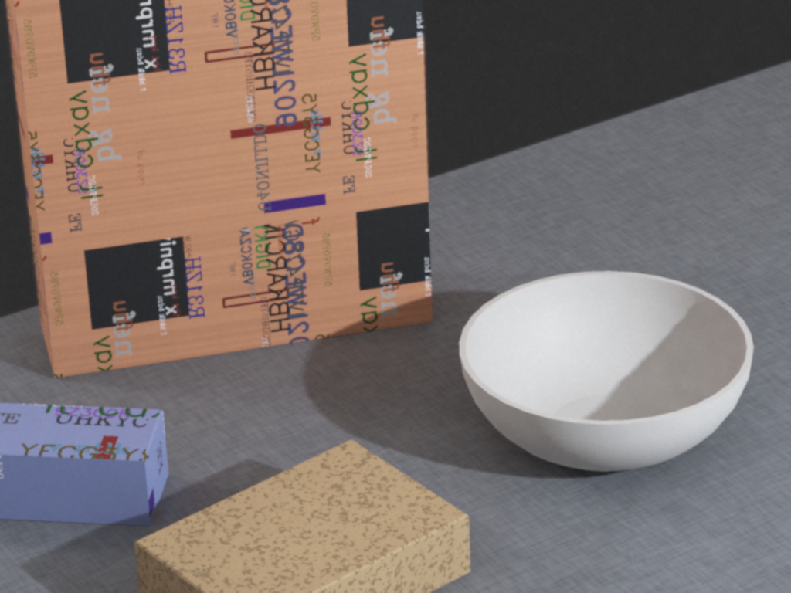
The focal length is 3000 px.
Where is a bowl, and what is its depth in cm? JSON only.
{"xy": [605, 367], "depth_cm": 146.7}
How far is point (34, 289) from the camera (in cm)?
289.6
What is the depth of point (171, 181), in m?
1.453
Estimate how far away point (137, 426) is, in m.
1.384
